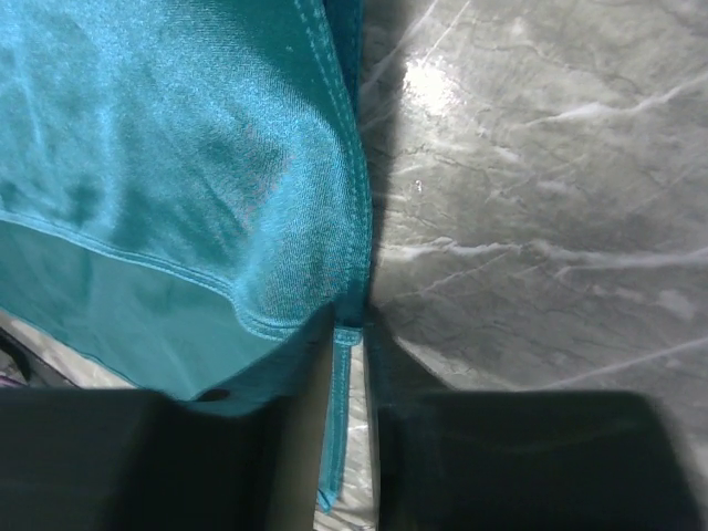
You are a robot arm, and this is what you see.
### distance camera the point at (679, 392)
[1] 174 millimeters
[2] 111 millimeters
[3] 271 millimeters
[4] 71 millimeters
2

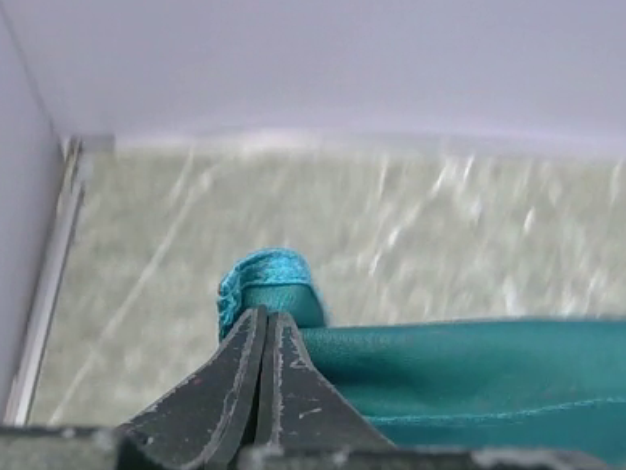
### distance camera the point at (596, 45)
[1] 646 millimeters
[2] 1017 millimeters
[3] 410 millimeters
1

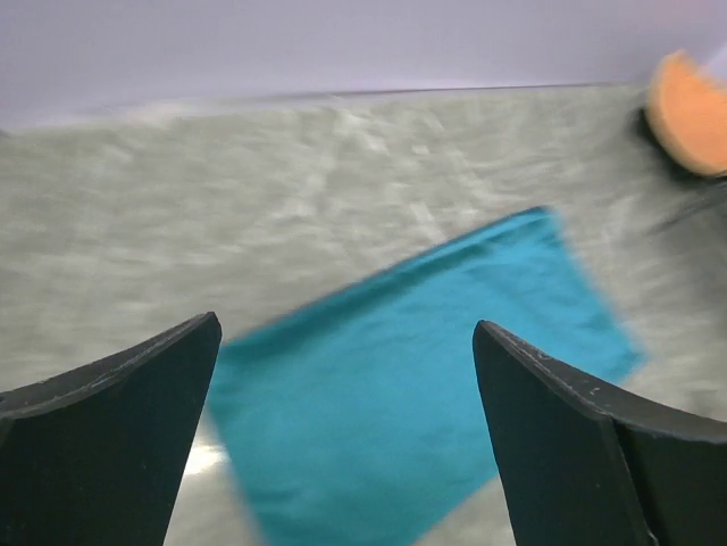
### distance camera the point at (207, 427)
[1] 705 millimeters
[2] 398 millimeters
2

